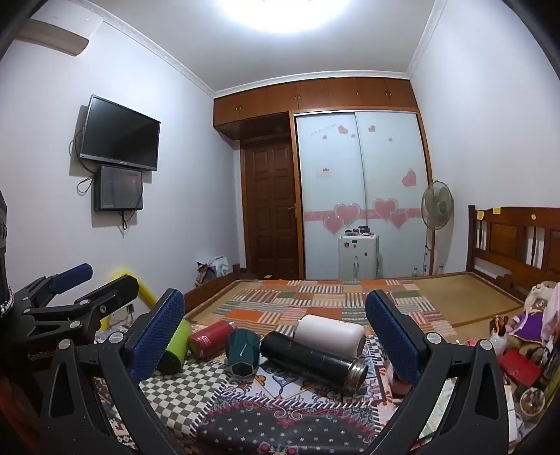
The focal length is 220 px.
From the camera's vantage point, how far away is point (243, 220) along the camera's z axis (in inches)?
127.02

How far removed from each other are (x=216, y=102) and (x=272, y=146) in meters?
1.064

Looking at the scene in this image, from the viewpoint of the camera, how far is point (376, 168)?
2105 mm

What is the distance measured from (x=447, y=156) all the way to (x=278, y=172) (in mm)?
2225

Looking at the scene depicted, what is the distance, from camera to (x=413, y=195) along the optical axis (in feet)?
6.564

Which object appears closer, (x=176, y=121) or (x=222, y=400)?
(x=222, y=400)

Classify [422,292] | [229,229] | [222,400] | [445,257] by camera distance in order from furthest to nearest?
[229,229] > [445,257] > [422,292] > [222,400]

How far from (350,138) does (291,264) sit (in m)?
1.848

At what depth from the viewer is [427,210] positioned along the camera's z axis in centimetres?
150.9

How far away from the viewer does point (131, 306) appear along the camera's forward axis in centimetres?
128.0

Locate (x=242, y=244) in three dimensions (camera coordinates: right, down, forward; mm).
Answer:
(-465, 193, 3256)

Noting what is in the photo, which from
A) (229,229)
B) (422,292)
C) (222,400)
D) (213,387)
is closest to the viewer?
(222,400)

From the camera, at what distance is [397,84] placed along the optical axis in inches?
73.66

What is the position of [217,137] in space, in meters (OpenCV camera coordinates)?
(-0.759, -1.285, 2.676)

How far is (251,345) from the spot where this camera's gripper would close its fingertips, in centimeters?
31.7

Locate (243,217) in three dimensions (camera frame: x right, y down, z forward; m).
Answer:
(-0.455, -0.212, 3.224)

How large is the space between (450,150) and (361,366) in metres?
2.108

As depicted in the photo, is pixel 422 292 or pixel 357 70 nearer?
pixel 422 292

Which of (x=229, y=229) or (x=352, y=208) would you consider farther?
(x=229, y=229)

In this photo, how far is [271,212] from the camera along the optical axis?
308.4 centimetres

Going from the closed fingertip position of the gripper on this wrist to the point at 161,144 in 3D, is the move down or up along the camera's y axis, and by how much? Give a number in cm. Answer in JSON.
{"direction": "up", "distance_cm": 82.9}

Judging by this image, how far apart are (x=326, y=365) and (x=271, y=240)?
2.823 meters

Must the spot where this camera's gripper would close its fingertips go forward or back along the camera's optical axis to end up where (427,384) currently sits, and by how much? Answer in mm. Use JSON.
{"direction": "back", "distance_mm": 87}

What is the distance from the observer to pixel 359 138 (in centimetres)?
212.4

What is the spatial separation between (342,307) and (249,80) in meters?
2.700

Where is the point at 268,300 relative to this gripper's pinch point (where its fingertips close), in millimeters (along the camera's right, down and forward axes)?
(-32, 370, 1114)

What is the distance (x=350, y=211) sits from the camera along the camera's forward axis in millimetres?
2239
